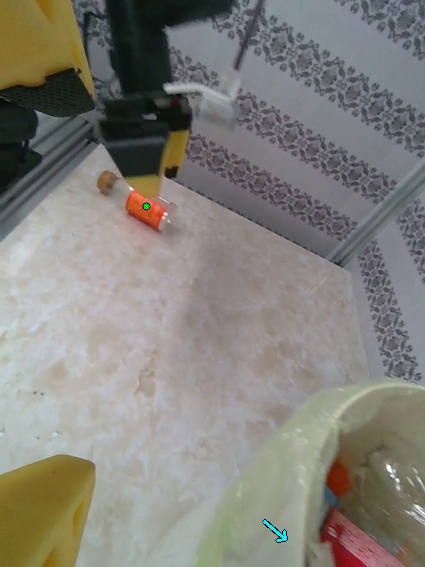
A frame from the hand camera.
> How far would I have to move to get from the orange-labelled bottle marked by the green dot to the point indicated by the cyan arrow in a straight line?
Straight line: 581 millimeters.
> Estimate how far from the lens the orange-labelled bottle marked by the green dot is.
645 millimeters or so.
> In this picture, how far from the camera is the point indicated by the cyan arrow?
Depth: 140 millimeters.
